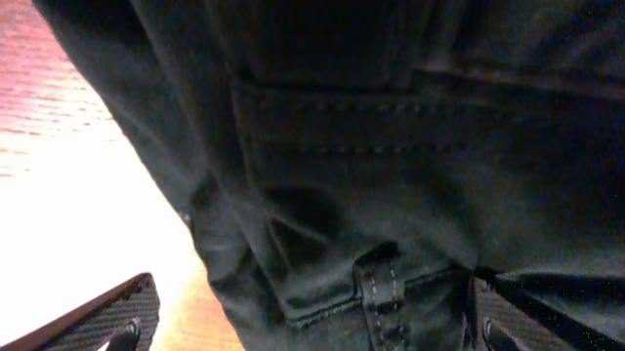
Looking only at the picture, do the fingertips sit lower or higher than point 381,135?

The fingertips are lower in the picture.

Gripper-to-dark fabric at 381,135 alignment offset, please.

0.016 m to the right and 0.049 m up.

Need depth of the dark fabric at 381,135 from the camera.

It's roughly 0.072 m from the lens.

